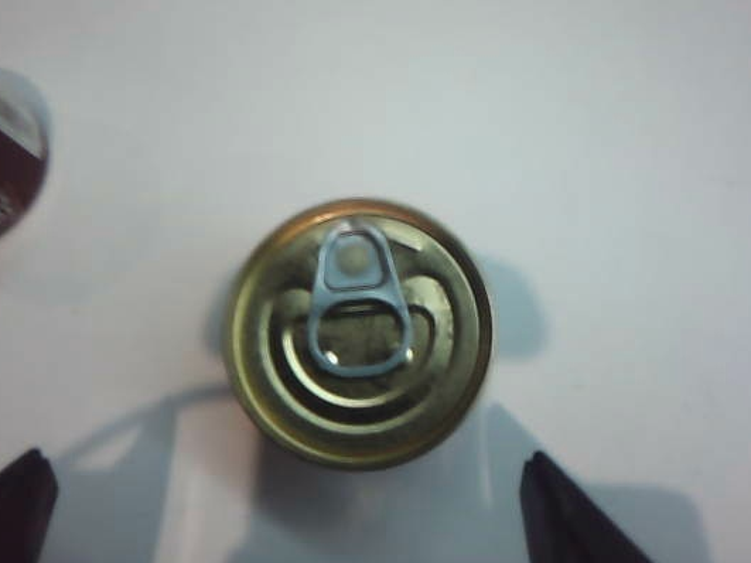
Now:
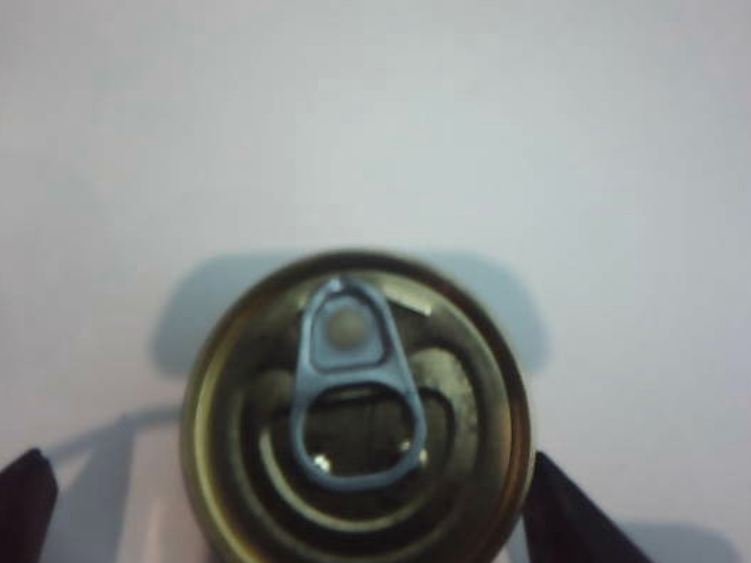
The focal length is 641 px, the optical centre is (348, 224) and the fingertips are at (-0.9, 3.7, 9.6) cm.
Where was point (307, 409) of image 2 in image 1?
[320, 317]
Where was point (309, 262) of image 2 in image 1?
[325, 207]
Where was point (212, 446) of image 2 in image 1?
[246, 342]
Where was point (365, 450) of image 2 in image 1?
[365, 349]
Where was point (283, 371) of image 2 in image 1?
[303, 289]
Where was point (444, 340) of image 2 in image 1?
[431, 269]
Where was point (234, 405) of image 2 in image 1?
[263, 312]
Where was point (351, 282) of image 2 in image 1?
[359, 224]
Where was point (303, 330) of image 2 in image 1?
[319, 258]
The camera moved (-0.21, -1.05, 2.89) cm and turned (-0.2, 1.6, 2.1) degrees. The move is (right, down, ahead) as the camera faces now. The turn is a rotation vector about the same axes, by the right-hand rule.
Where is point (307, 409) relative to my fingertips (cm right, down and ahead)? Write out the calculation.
In image 1: (320, 317)
Lens distortion: small
With the camera's turn undone = (320, 317) rotated by (0.2, -1.6, -2.1) degrees = (305, 316)
Disparity in y = 316 - 409 = -93 px
Pixels from centre = 316 - 224 = 92 px
Depth = (focal length · move down - pixels from centre · move ahead) / disparity = (641 · (-1.05) - 92 · 2.89) / (-93) = (-673.05 - 265.88) / (-93) = -938.93 / (-93) = 10.1 cm
Right of the camera = (x - centre x) · depth / focal length = (307 - 348) · 10.1 / 641 = -0.6 cm
Down from the camera = (y - centre y) · depth / focal length = (409 - 224) · 10.1 / 641 = 2.9 cm
Offset = (right, down, depth) - fingertips = (-0.6, 2.9, 10.1) - (-0.9, 3.7, 9.6) = (0.3, -0.8, 0.5) cm
If I closed now, would that point be between the fingertips? maybe
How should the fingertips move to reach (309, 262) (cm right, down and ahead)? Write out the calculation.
In image 1: (325, 207)
Lens distortion: small
With the camera's turn undone = (325, 207) rotated by (0.2, -1.6, -2.1) degrees = (306, 206)
Disparity in y = 206 - 262 = -56 px
Pixels from centre = 206 - 224 = -18 px
Depth = (focal length · move down - pixels from centre · move ahead) / disparity = (641 · (-1.05) - (-18) · 2.89) / (-56) = (-673.05 - (-52.02)) / (-56) = -621.03 / (-56) = 11.1 cm
Right of the camera = (x - centre x) · depth / focal length = (309 - 348) · 11.1 / 641 = -0.7 cm
Down from the camera = (y - centre y) · depth / focal length = (262 - 224) · 11.1 / 641 = 0.7 cm
Offset = (right, down, depth) - fingertips = (-0.7, 0.7, 11.1) - (-0.9, 3.7, 9.6) = (0.2, -3.0, 1.5) cm
If I closed now, would that point be between the fingertips? no
